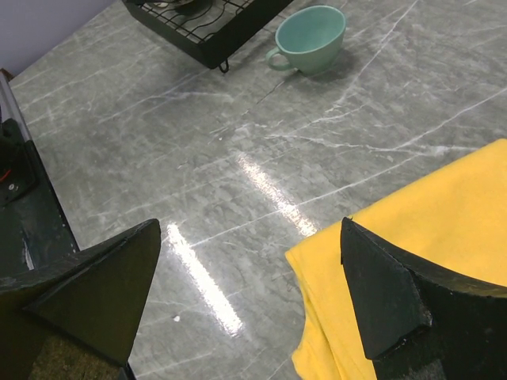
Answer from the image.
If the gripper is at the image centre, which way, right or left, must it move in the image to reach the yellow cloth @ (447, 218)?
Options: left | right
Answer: right
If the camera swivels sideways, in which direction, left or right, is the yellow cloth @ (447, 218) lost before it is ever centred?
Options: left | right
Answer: left
